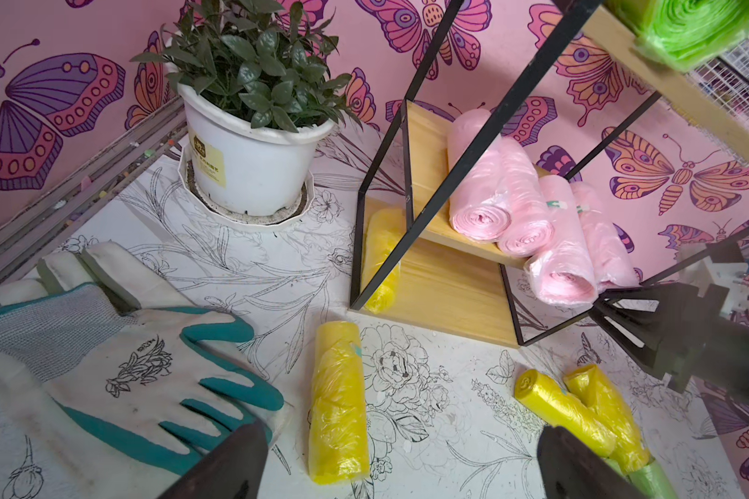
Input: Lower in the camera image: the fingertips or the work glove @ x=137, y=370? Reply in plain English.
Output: The fingertips are lower in the camera image.
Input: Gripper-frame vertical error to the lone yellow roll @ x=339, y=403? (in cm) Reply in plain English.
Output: The up/down move of the end effector in its own frame that lines it up with the lone yellow roll @ x=339, y=403 is 14.8 cm down.
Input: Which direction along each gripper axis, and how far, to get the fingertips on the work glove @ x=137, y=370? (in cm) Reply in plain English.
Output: In the end effector's frame, the offset from the fingertips to the work glove @ x=137, y=370 is 21.9 cm left, 9.5 cm down and 12.7 cm forward.
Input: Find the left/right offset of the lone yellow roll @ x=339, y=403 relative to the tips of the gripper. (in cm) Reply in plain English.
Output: With respect to the gripper tips, the lateral displacement of the lone yellow roll @ x=339, y=403 is 6.1 cm left.
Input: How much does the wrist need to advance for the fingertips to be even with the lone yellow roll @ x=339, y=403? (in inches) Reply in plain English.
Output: Along the tool axis, the lone yellow roll @ x=339, y=403 sits beyond the tool tip by 5.6 in.
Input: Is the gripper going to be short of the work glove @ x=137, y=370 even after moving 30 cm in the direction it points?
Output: No.
